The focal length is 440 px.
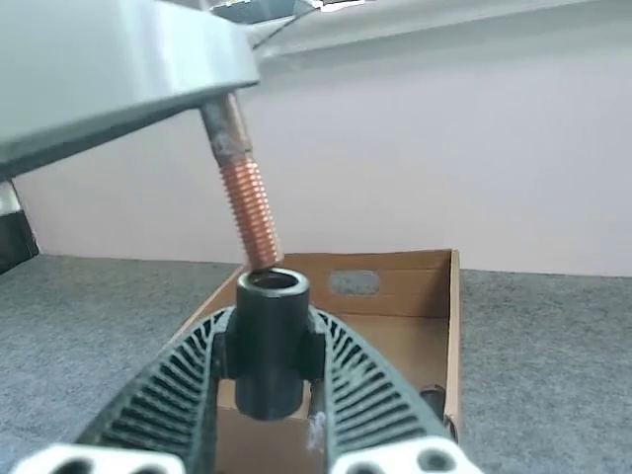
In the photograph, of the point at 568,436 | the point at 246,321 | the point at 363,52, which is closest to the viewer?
the point at 246,321

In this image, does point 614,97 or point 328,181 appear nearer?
point 614,97

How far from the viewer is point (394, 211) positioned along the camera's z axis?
0.463 metres

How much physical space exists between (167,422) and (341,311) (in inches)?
13.24

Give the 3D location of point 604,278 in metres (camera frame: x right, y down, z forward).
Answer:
(0.254, 0.038, 0.403)

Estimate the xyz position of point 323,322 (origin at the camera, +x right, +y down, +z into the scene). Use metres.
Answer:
(0.000, 0.023, 0.120)

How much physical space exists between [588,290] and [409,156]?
198 millimetres

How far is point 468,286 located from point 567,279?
0.087 m

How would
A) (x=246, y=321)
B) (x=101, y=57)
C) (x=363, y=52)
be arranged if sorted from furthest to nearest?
(x=363, y=52) > (x=246, y=321) > (x=101, y=57)

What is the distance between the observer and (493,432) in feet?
0.882

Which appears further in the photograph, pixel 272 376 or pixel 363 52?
pixel 363 52

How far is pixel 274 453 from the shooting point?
242 millimetres

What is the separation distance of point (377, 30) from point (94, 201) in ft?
1.608

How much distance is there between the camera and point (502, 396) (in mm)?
293

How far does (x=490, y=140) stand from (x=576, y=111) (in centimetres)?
6.8

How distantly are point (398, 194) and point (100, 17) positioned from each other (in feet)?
1.331

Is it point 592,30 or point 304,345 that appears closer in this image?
point 304,345

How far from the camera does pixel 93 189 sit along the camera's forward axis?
0.650 metres

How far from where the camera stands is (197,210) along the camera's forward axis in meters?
0.584

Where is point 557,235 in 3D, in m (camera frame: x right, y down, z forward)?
(0.213, -0.002, 0.407)

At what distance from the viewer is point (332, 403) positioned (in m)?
0.091

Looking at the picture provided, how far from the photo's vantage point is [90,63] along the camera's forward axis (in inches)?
2.44

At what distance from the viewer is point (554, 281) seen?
41.1cm
